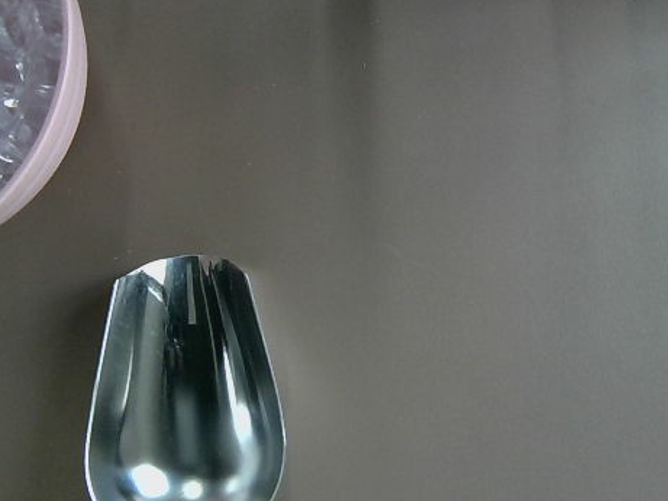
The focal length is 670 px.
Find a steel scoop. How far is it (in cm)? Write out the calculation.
Location: (186, 417)
Endpoints: (87, 430), (284, 430)
Span in the image = 284 - 87 = 197 px
True span: about 9.6 cm
Depth = focal length * true span / span in the image = 670 * 9.6 / 197 = 32.6 cm
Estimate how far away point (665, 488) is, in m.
0.35
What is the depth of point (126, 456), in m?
0.33
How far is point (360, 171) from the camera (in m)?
0.36
